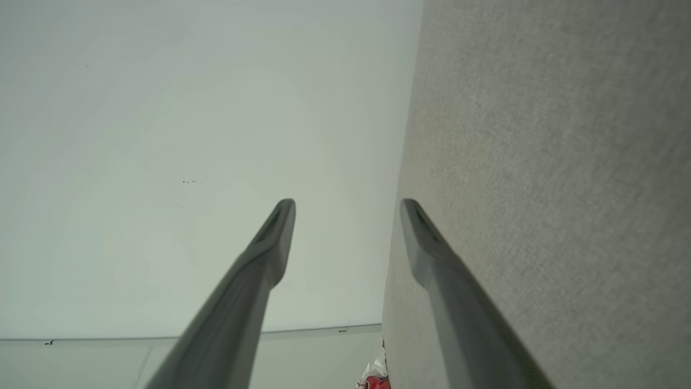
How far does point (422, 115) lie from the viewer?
31.2 cm

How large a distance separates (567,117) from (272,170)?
62.9 centimetres

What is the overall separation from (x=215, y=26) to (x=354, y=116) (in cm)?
33.2

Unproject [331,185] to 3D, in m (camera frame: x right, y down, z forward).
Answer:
(-0.033, -0.020, 0.720)

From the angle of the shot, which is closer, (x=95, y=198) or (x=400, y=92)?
(x=400, y=92)

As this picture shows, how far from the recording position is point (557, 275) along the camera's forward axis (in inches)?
5.58

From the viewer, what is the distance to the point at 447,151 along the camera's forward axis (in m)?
0.250

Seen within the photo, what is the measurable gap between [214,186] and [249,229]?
167 mm

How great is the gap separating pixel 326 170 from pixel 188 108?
13.71 inches

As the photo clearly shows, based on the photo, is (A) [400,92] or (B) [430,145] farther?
(A) [400,92]

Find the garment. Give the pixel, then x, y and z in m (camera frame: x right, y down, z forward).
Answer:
[375,375], at (0.076, 0.443, 0.626)

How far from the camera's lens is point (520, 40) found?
0.514ft

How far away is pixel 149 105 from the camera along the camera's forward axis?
0.571 meters

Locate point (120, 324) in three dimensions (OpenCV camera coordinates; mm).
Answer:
(-895, 532, 1011)

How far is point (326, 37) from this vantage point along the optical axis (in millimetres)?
522

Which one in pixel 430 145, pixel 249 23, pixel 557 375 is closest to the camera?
pixel 557 375

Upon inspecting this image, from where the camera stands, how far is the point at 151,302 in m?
0.947

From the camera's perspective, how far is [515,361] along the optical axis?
51mm
